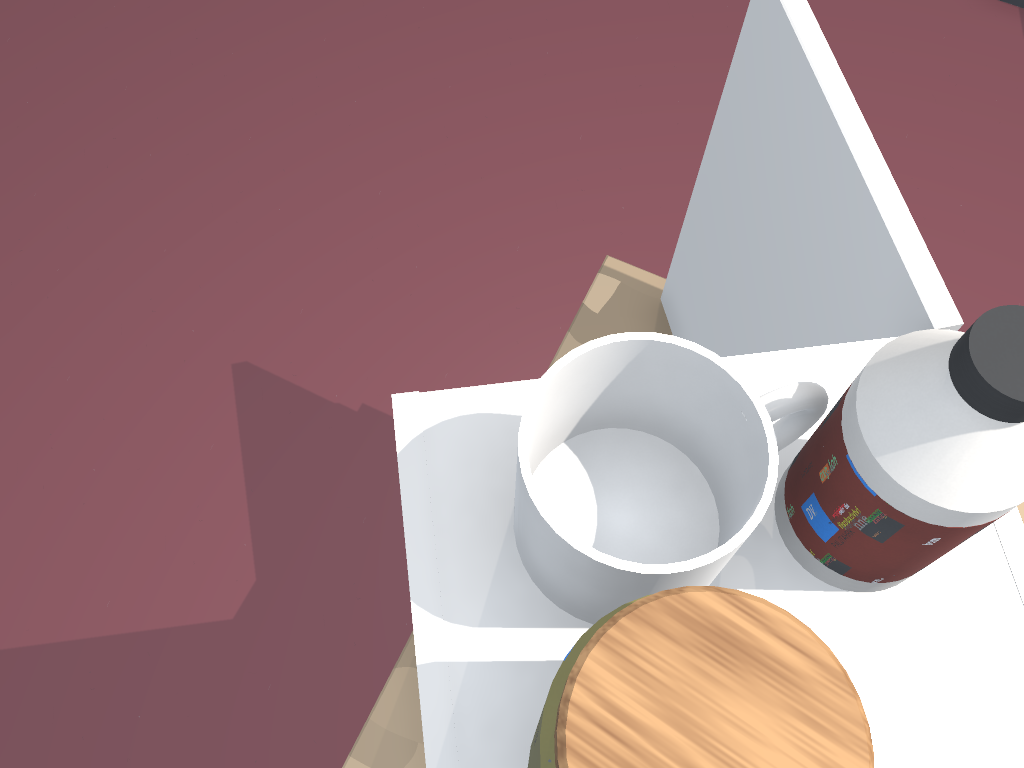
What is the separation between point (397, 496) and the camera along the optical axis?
147.6 cm

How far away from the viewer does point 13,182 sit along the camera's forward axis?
171.5 cm

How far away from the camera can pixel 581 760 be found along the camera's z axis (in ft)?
0.754

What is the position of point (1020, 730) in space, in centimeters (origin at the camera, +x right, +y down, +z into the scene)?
(18.5, 12.6, 35.6)

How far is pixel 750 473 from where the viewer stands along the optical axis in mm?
337

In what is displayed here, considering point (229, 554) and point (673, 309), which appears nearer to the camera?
point (673, 309)

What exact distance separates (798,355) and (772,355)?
1.1cm

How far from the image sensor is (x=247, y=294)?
1624mm

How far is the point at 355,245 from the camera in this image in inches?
65.74

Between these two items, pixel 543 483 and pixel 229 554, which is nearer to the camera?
pixel 543 483

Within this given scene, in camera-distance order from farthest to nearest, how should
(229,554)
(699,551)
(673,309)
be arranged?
(229,554) → (673,309) → (699,551)

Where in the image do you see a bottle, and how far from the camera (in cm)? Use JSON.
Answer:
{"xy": [911, 456], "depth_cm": 28.8}

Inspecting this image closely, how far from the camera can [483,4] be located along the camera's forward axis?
6.295 ft

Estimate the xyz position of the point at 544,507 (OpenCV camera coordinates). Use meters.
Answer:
(0.010, 0.039, 0.305)

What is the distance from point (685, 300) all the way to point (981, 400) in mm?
516

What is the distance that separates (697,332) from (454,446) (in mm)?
405

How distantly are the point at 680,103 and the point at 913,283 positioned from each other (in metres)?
1.466

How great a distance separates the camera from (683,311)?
78.7cm
